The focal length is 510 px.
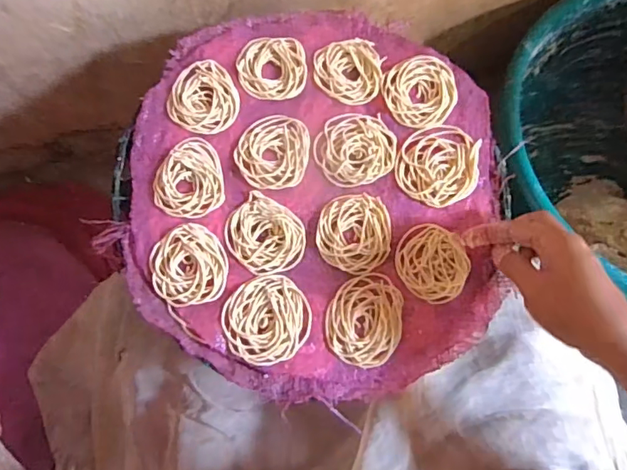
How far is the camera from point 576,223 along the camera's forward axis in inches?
28.04

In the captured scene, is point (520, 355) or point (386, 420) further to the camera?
point (520, 355)

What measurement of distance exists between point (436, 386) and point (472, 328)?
8.6 cm

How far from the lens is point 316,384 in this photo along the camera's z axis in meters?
0.416

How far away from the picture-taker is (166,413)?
0.492 m

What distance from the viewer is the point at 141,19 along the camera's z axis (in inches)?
20.96

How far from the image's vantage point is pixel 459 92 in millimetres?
491

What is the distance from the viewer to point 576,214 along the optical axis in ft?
2.375

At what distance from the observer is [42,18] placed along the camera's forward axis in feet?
1.633

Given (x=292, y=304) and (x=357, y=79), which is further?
(x=357, y=79)

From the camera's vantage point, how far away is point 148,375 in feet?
1.694

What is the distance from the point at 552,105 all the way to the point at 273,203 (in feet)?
1.865

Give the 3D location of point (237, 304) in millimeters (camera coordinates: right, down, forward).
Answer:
(-63, 58, 420)

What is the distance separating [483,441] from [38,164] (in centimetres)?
66.1

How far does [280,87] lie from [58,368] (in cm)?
47.0

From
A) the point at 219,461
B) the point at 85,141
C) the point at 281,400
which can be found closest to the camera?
the point at 281,400

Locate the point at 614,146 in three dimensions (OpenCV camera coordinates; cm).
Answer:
(44.5, -13.2, 76.9)

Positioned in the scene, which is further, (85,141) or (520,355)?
(85,141)

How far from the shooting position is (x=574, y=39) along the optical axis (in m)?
0.733

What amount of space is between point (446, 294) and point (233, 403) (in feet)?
0.748

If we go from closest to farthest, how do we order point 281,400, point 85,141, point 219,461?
1. point 281,400
2. point 219,461
3. point 85,141

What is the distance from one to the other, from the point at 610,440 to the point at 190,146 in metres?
0.554

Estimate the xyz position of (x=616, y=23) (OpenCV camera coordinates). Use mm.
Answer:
(422, -296, 723)
